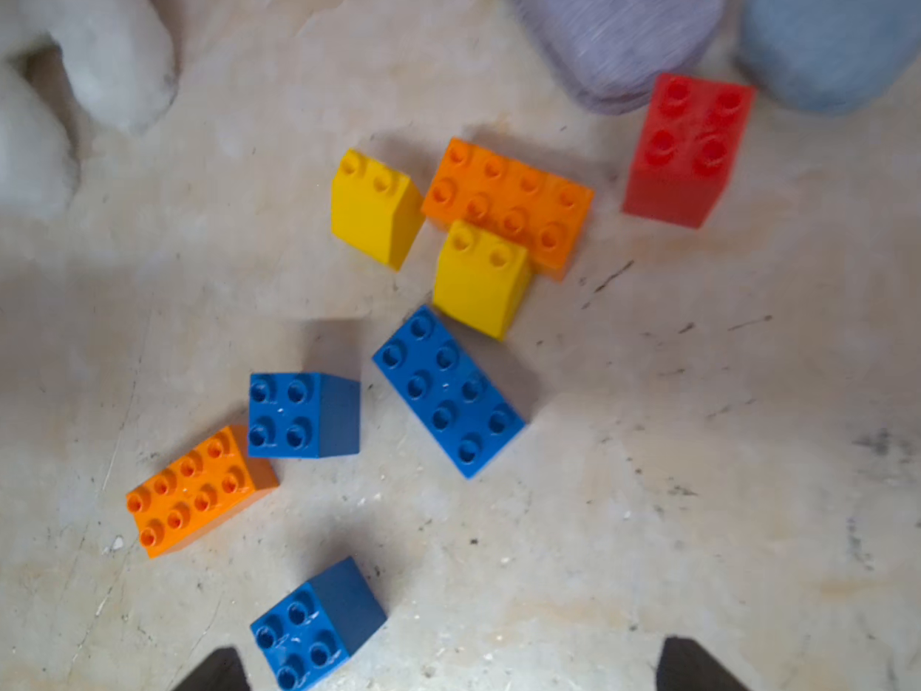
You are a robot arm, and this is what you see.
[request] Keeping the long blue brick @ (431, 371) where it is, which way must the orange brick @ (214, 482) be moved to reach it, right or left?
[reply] right
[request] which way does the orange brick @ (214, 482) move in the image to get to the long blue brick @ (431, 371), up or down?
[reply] up
